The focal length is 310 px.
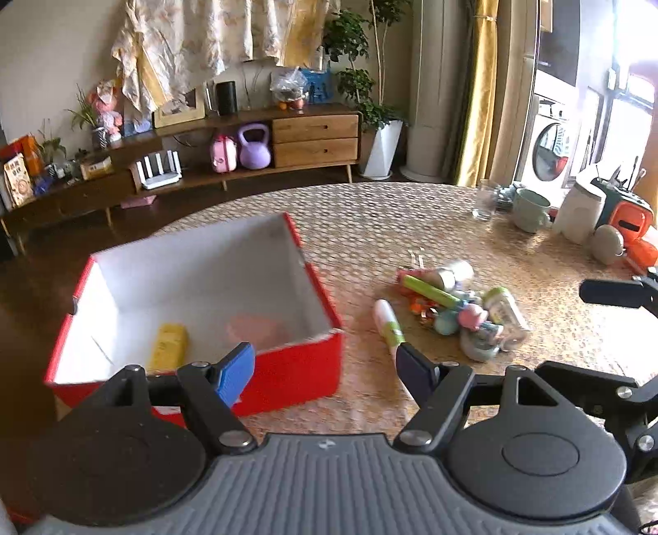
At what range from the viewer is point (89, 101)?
1.233 m

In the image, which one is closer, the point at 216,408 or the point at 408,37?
the point at 216,408

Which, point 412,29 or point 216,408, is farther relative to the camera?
point 412,29

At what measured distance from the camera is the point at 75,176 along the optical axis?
131.6 centimetres

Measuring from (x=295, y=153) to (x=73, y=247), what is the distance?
1462 millimetres

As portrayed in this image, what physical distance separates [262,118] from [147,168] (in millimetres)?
751

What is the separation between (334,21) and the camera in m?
1.279

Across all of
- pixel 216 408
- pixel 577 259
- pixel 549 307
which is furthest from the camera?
pixel 577 259

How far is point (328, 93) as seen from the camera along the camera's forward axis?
5.673 feet

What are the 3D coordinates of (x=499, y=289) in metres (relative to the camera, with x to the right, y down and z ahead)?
(0.230, 0.019, 0.365)

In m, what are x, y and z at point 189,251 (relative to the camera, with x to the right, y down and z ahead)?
(-0.180, -0.031, 0.378)

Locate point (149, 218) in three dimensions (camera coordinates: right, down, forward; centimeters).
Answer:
(-104.7, -33.7, 158.8)

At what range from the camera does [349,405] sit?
0.978ft

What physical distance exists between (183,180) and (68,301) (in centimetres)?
93.6

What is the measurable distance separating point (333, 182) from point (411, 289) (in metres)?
1.561

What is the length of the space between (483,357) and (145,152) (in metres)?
1.866

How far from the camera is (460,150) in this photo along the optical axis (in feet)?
5.238

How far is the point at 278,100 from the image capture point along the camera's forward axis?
61.66 inches

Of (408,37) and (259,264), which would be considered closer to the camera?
(259,264)

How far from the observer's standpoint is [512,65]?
1219 millimetres

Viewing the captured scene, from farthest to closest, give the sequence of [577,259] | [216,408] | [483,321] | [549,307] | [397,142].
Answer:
[397,142]
[577,259]
[549,307]
[483,321]
[216,408]

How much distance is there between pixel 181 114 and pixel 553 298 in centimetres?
195.1

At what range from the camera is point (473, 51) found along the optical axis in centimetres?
123.0
